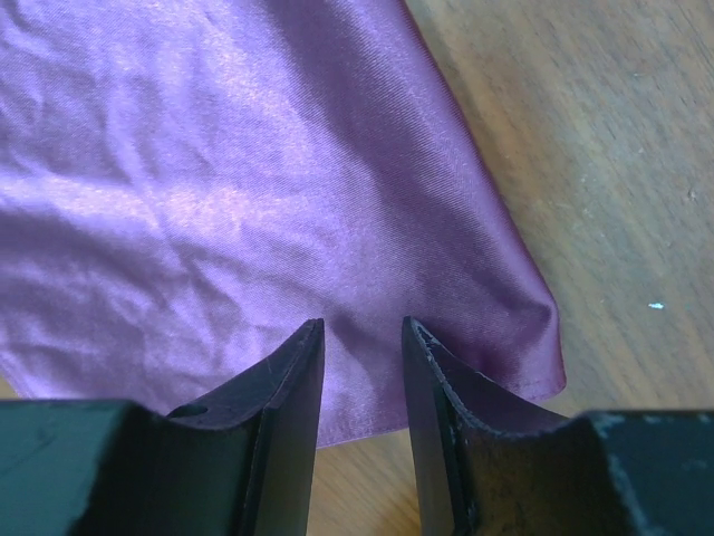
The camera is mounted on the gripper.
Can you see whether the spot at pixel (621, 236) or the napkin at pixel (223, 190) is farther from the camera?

The napkin at pixel (223, 190)

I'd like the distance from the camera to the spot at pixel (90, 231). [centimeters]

Around 16.8 cm

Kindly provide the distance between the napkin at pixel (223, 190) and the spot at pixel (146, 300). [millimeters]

Around 62 mm

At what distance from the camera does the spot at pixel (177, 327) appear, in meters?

Around 0.179 m

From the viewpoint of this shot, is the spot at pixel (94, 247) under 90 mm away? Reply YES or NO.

NO

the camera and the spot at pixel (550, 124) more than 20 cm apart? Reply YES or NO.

NO

